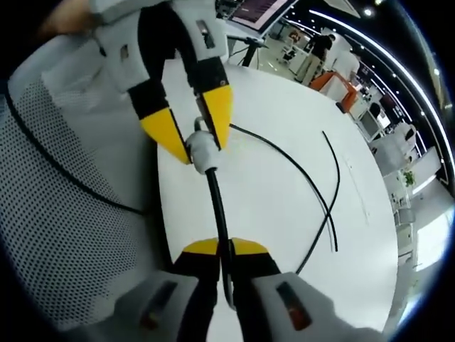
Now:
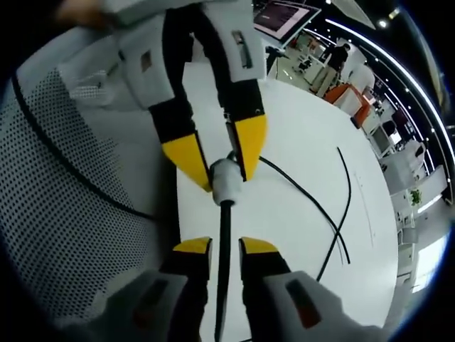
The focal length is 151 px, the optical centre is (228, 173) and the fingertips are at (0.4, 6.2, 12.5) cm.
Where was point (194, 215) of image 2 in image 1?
[177, 201]
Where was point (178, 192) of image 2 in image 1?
[160, 179]
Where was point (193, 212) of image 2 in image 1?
[175, 198]
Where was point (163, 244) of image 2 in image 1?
[152, 236]
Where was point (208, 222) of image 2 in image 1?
[191, 207]
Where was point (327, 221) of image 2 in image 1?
[318, 199]
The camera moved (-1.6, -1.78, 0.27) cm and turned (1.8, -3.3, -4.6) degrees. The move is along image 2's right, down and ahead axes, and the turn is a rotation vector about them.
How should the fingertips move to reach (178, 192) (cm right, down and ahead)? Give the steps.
Same point in image 1: (160, 179)
Lens distortion: too large to triangulate
Depth ≈ 20.8 cm
Right of the camera ≈ -7.1 cm
Down from the camera ≈ 2.8 cm
Offset = (right, down, depth) − fingertips = (-7.1, 2.8, 20.8) − (0.4, 6.2, 12.5) = (-7.5, -3.4, 8.3) cm
If I closed now, would that point be between the fingertips? no
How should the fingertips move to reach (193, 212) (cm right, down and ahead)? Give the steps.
Same point in image 1: (175, 198)
Lens distortion: small
Without the rotation = (175, 198) rotated by (-1.8, 3.3, 4.6) degrees = (182, 198)
Shift in y = 198 − 212 = -14 px
Pixels from centre = 198 − 173 = 25 px
Depth = (focal length × move down − pixels from centre × move ahead) ÷ shift = (151 × (-1.78) − 25 × 0.27) ÷ (-14) = (-268.78 − 6.75) ÷ (-14) = -275.53 ÷ (-14) = 19.7 cm
Right of the camera ≈ -4.8 cm
Down from the camera ≈ 5.4 cm
Offset = (right, down, depth) − fingertips = (-4.8, 5.4, 19.7) − (0.4, 6.2, 12.5) = (-5.2, -0.8, 7.2) cm
If I closed now, would that point be between the fingertips? no
